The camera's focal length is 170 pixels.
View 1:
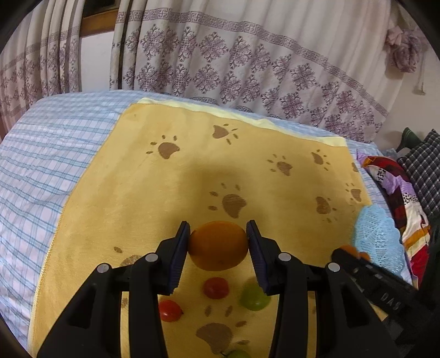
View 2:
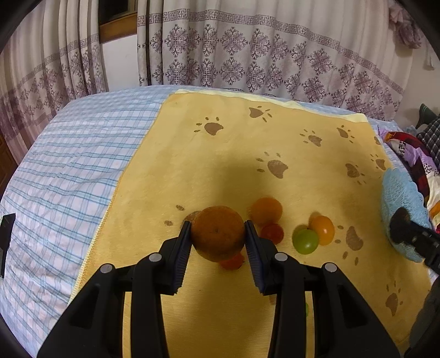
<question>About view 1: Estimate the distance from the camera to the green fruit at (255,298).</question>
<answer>6.0 inches</answer>
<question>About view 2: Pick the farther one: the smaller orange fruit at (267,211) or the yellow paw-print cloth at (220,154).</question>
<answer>the yellow paw-print cloth</answer>
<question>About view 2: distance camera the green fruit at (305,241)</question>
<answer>7.0 inches</answer>
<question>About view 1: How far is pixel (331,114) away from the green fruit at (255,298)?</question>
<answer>37.7 inches</answer>
